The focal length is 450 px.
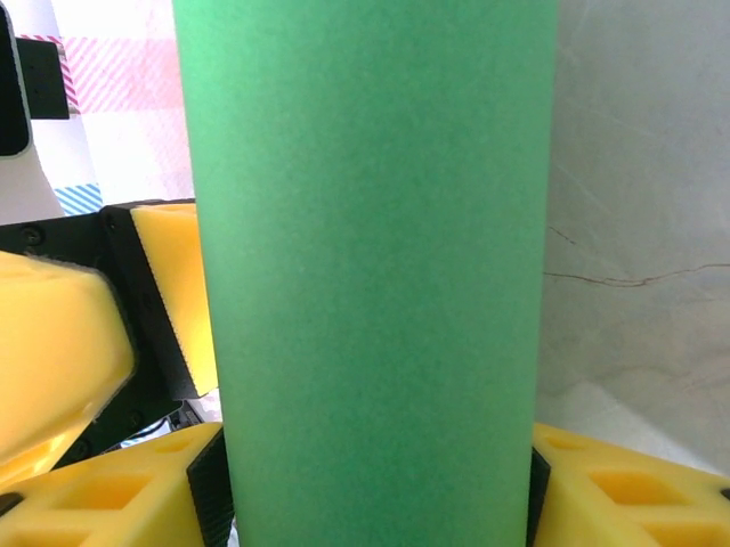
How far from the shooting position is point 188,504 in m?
0.071

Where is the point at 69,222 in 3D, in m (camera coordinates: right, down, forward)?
(-0.085, -0.015, 0.130)

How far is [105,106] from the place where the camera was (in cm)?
40.7

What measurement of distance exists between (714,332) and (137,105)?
1.177 ft

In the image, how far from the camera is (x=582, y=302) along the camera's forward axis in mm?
100

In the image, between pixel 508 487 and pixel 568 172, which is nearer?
pixel 508 487

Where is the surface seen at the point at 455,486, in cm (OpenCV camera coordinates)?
(1.4, 3.0, 6.3)

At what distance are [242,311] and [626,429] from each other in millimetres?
90

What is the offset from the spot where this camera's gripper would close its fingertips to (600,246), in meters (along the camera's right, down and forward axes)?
(0.049, -0.041, 0.001)

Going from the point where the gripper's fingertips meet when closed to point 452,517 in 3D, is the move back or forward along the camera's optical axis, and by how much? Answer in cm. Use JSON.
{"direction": "back", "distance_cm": 2.9}

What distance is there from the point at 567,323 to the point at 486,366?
53mm

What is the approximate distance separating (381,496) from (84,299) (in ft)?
0.161

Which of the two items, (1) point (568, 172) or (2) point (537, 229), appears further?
(1) point (568, 172)

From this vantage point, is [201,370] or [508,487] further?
[201,370]

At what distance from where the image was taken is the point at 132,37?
0.291 meters

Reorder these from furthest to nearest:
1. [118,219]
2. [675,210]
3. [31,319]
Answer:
[118,219] → [675,210] → [31,319]

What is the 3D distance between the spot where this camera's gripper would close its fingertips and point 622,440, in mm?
59

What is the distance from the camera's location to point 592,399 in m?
0.105

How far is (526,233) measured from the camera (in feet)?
0.201

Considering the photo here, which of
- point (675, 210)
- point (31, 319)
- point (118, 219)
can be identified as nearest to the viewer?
point (31, 319)

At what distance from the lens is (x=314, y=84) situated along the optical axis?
52mm

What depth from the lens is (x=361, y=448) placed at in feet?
0.202

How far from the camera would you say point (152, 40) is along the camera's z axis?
265 millimetres

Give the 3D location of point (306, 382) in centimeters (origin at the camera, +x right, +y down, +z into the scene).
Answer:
(-0.7, 1.5, 6.1)

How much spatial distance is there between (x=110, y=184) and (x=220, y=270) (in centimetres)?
50.6

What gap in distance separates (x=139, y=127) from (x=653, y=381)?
361 mm

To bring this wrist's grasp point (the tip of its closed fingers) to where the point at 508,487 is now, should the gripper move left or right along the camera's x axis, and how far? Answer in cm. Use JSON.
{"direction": "right", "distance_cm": 2.1}
